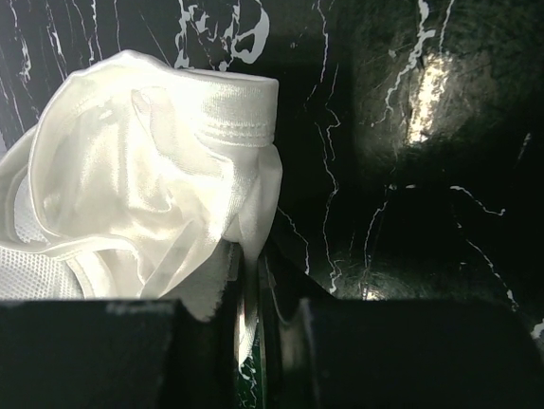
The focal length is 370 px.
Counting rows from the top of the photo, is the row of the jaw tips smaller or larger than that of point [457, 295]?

The row number is smaller for the jaw tips.

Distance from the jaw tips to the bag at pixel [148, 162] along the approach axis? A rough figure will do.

About 1in, forward only.

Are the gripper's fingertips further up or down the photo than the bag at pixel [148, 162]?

The gripper's fingertips are further down in the photo.

